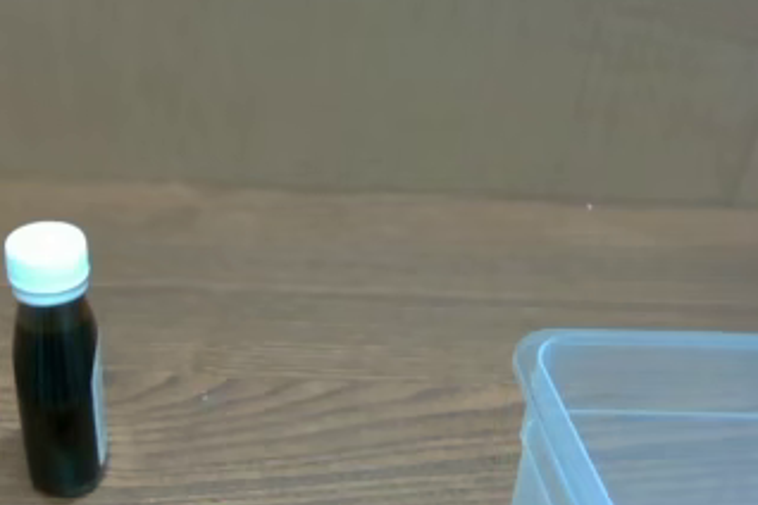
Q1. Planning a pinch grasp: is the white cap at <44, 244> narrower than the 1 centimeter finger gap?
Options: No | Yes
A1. No

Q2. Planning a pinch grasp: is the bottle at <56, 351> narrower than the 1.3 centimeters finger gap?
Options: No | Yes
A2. No

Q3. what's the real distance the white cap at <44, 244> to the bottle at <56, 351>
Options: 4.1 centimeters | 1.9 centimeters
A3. 4.1 centimeters

